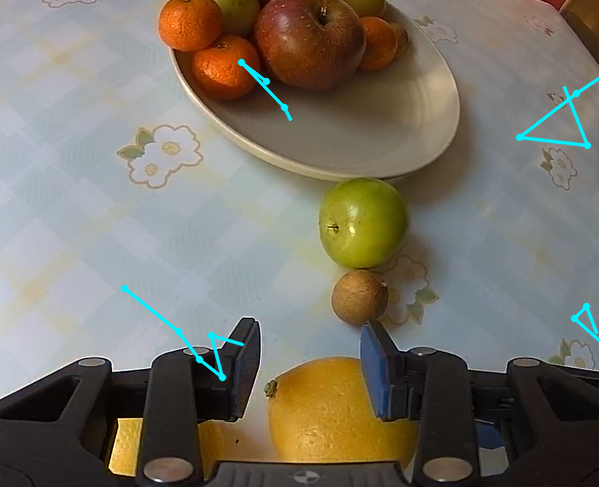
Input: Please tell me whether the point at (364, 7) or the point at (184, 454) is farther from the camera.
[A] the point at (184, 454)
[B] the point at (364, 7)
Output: [B] the point at (364, 7)
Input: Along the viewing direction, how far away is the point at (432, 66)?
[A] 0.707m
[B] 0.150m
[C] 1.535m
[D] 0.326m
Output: [D] 0.326m
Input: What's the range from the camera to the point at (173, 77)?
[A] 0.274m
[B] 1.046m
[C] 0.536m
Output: [A] 0.274m
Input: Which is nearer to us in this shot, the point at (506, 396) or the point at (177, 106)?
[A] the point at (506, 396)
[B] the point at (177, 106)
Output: [A] the point at (506, 396)
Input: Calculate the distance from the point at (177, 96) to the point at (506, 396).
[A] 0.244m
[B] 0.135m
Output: [A] 0.244m
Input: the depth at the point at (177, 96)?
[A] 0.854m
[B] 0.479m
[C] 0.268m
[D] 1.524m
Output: [C] 0.268m
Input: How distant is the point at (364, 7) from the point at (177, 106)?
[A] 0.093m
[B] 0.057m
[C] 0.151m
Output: [C] 0.151m
